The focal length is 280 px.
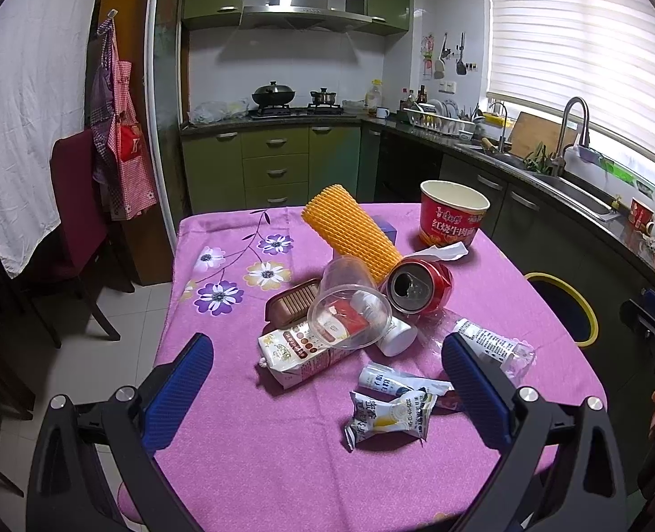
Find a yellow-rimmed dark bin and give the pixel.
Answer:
(585, 311)

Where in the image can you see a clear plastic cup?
[349,307]

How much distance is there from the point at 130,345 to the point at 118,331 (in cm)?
15.2

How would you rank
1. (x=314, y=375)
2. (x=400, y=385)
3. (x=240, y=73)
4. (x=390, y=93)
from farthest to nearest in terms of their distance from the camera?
(x=390, y=93) → (x=240, y=73) → (x=314, y=375) → (x=400, y=385)

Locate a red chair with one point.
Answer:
(82, 217)

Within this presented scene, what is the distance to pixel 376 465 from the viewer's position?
0.20 meters

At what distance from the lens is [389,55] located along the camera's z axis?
192.9cm

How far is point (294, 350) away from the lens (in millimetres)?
272

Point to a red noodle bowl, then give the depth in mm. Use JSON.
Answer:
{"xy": [453, 217], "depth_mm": 430}

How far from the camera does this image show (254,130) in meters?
1.62

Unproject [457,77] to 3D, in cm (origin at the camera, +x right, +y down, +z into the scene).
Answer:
(91.9, -132.3, 145.3)

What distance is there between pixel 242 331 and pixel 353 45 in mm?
2569

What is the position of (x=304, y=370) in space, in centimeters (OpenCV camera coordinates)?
(-2.3, 10.4, 26.3)

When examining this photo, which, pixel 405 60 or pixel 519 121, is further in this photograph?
pixel 405 60

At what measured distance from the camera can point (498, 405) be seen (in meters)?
0.06

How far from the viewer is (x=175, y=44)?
1.18 m

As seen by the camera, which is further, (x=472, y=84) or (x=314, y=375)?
(x=472, y=84)

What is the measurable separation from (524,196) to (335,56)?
201.9 centimetres

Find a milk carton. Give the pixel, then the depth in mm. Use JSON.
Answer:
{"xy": [298, 352], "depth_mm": 270}

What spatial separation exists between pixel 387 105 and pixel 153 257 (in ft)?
7.25

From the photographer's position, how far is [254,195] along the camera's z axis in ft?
6.20

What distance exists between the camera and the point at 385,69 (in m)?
2.03

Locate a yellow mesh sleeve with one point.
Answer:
(352, 235)
